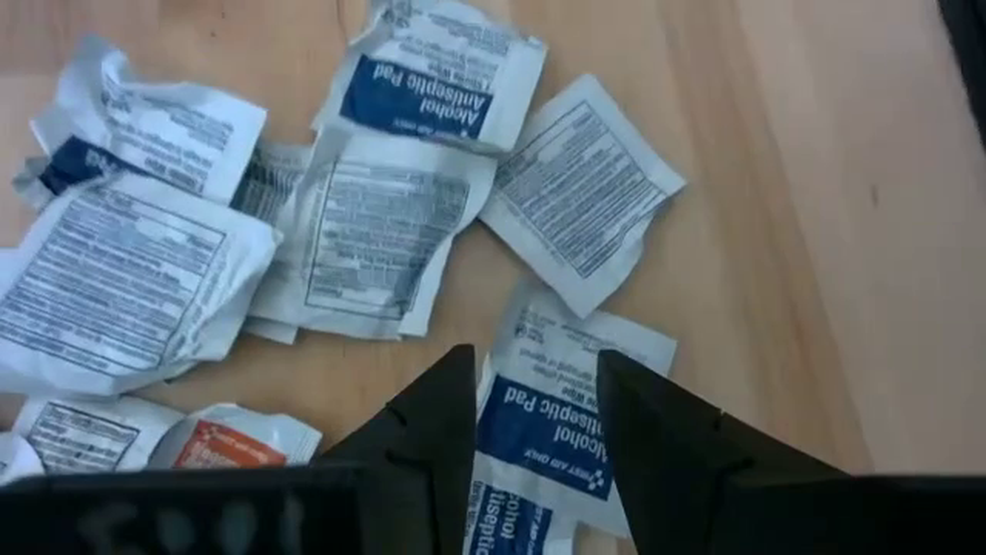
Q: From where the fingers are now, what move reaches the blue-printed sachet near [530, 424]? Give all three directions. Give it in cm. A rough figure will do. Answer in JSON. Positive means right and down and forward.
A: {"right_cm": 0, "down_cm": 2, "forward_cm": 1}
